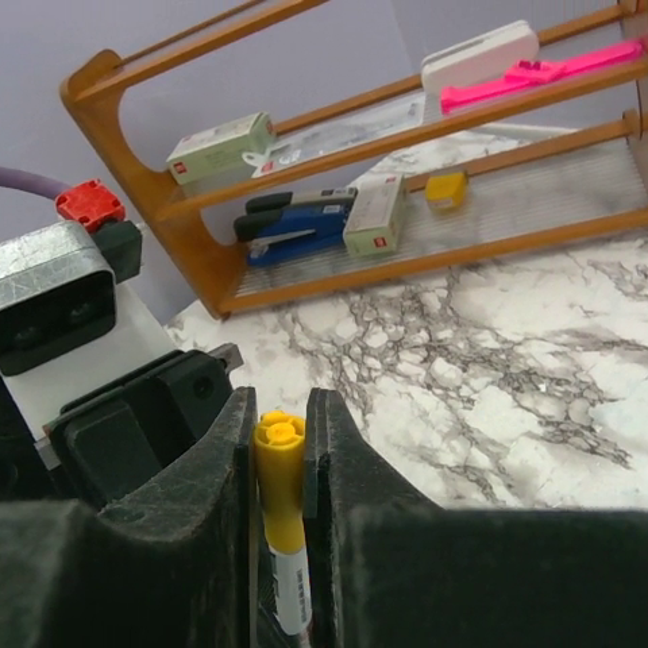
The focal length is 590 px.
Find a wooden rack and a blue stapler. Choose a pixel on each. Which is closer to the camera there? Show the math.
Wooden rack: pixel (624, 145), depth: about 63.2 cm
Blue stapler: pixel (285, 232), depth: about 72.2 cm
Comparison: 63.2 < 72.2
Answer: wooden rack
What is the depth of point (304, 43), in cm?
78.4
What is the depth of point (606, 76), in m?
0.440
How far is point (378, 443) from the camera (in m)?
0.483
